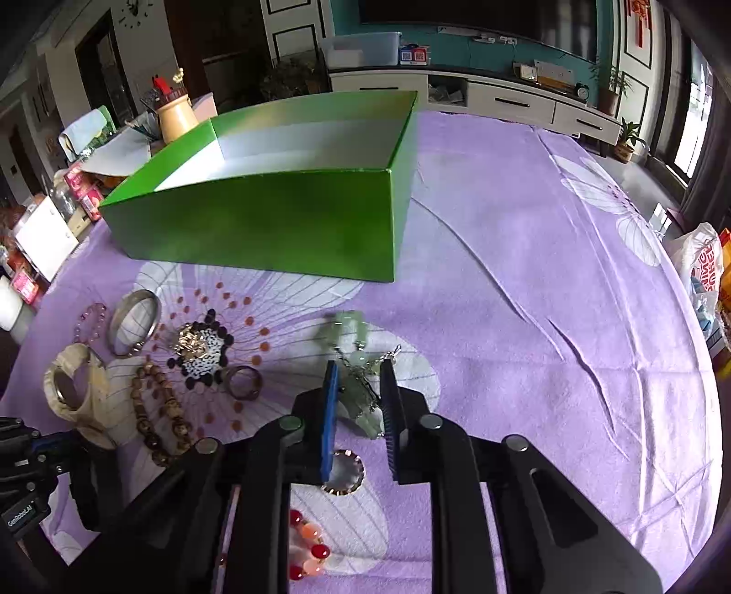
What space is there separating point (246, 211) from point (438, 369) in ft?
0.441

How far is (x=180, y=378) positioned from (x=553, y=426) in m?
0.210

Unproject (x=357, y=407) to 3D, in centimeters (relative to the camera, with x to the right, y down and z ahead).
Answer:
(-0.1, 5.0, 12.1)

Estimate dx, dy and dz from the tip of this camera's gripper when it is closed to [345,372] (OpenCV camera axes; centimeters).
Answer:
(-0.9, 0.0, 0.4)

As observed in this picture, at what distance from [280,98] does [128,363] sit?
203.2 centimetres

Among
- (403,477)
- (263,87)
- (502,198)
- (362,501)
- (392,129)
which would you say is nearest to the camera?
(403,477)

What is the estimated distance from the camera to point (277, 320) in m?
0.162

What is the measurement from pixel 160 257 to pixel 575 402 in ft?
1.071

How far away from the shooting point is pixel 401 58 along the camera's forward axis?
4.104ft

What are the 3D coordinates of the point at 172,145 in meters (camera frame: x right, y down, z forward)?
(-0.225, -0.180, 0.242)

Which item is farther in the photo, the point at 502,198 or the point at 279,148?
the point at 279,148

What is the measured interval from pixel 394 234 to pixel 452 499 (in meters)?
0.121

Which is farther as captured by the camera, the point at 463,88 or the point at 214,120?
the point at 463,88

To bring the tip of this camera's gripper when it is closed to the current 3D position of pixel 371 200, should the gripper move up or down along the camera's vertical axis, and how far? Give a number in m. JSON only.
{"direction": "up", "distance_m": 0.081}

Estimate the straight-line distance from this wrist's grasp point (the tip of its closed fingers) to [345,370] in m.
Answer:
0.010

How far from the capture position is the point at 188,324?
0.167m

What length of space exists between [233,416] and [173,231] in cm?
14.2

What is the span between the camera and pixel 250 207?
0.464 feet

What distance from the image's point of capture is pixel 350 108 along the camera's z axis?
26.0 centimetres

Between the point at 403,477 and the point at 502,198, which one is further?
the point at 502,198

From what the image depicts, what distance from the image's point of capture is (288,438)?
2.74 inches

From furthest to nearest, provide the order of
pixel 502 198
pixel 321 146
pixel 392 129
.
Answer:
pixel 321 146
pixel 392 129
pixel 502 198

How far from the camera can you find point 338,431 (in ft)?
0.393

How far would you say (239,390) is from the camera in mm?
136

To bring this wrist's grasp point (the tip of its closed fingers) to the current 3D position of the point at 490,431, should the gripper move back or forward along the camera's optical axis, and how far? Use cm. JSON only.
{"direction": "back", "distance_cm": 1.9}

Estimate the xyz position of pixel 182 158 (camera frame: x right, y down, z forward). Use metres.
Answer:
(-0.221, -0.171, 0.265)

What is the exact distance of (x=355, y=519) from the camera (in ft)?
0.304
